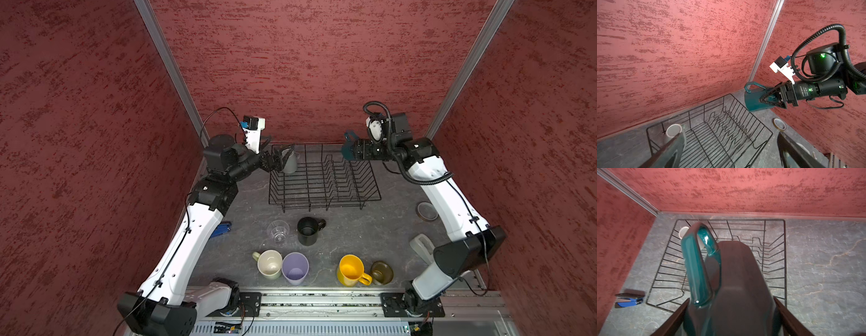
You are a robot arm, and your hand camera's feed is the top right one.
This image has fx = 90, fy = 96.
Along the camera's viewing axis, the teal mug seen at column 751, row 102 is thirteen inches out.
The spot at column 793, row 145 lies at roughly three inches from the camera.
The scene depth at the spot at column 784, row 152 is three inches.
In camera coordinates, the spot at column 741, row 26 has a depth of twenty-two inches.
